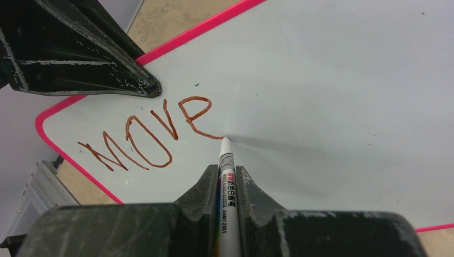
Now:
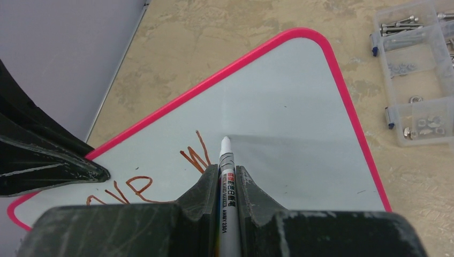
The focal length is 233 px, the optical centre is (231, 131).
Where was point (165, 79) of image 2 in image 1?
[196, 18]
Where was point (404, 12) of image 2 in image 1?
out of view
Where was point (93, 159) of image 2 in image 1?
moved
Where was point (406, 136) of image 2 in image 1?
out of view
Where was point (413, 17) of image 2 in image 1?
out of view
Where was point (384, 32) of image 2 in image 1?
out of view
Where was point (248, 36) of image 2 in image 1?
out of view
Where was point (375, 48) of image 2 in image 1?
out of view
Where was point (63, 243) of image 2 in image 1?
on the gripper
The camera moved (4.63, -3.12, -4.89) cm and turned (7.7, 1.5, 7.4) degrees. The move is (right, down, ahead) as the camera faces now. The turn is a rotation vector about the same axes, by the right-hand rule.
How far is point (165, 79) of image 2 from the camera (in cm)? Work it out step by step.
In image 1: (196, 18)
Lens distortion: small
Without the rotation = (196, 18) rotated by (-7.7, -1.5, -7.4) degrees = (180, 59)
Disparity in y = 59 − 79 = -20 px
Pixels from centre = 59 − 131 = -72 px
Depth = (focal length × move down − pixels from centre × move ahead) ÷ disparity = (233 × (-3.12) − (-72) × (-4.89)) ÷ (-20) = (-726.96 − 352.08) ÷ (-20) = -1079.04 ÷ (-20) = 54.0 cm
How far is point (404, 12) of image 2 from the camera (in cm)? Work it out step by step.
In image 1: out of view, so can't triangulate
Depth ≈ 34.4 cm
